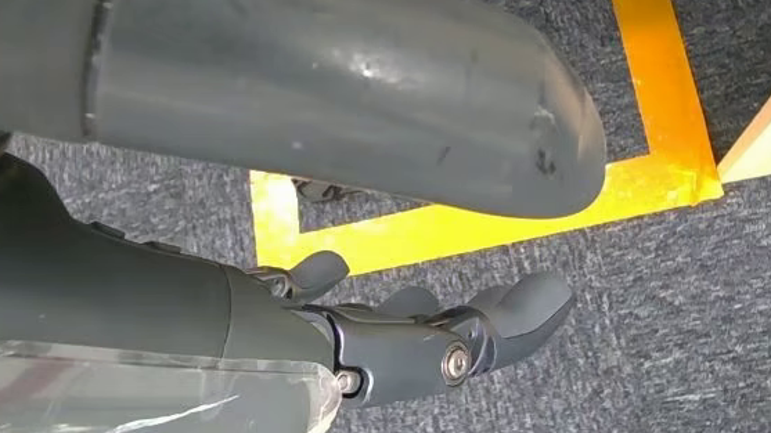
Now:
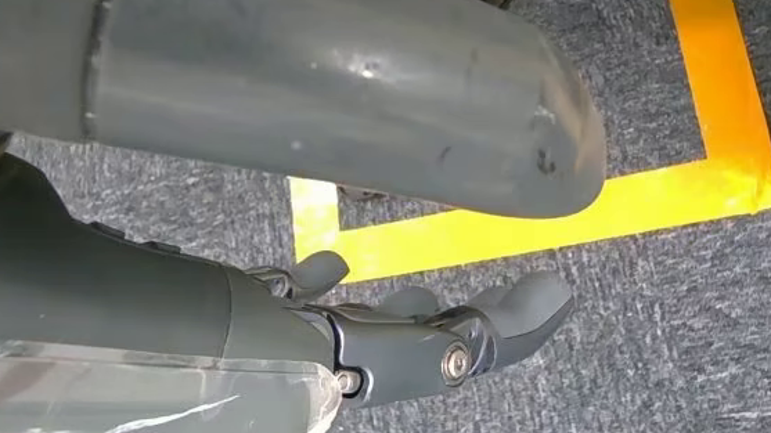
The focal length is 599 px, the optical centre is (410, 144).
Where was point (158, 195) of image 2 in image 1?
[119, 203]
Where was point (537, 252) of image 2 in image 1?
[491, 248]
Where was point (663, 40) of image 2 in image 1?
[608, 41]
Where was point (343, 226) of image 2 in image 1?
[303, 228]
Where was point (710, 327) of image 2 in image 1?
[655, 315]
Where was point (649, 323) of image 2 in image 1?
[598, 313]
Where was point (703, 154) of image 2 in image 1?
[646, 149]
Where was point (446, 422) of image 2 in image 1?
[405, 417]
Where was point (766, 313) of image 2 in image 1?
[706, 299]
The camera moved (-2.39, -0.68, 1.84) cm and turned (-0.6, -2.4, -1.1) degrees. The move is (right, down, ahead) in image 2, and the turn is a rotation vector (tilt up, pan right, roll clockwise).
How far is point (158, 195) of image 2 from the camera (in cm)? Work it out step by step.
Match in image 1: (119, 203)
Lens distortion: small
Without the rotation = (119, 203) rotated by (0.6, 2.4, 1.1) degrees = (149, 190)
Parallax in x = 149 - 158 = -9 px, too small to triangulate
Depth by eye: about 90.0 cm
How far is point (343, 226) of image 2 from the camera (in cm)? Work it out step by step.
Match in image 1: (303, 228)
Lens distortion: small
Without the rotation = (303, 228) rotated by (0.6, 2.4, 1.1) degrees = (327, 219)
Parallax in x = 327 - 343 = -16 px
Pixels from centre = 327 - 410 = -83 px
Depth = (focal length * move right - pixels from centre * move ahead) / parallax = (599 * (-2.39) - (-83) * 1.84) / (-16) = (-1431.61 - (-152.72)) / (-16) = -1278.89 / (-16) = 79.9 cm
